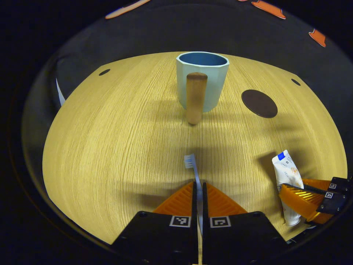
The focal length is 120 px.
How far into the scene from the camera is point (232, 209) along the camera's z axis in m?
0.070

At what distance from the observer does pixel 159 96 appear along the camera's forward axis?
0.237 metres

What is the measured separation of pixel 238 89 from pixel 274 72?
12.12 inches

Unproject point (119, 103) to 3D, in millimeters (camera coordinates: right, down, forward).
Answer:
(-136, -75, 244)

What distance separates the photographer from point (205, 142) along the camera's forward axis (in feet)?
0.573

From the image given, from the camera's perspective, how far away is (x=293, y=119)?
0.180m

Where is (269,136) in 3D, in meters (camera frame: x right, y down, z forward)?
(0.169, 0.007, 0.165)

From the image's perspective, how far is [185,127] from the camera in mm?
191

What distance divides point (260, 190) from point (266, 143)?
0.094 m

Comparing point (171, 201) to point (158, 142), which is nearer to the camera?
point (171, 201)

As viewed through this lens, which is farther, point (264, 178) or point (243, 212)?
point (264, 178)

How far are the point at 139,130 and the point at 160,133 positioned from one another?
4.1 centimetres

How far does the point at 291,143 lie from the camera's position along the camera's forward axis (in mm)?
151

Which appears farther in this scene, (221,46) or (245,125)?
(221,46)

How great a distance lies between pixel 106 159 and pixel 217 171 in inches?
7.38

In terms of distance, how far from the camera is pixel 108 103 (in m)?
0.251

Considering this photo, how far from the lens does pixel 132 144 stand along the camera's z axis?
0.615 ft
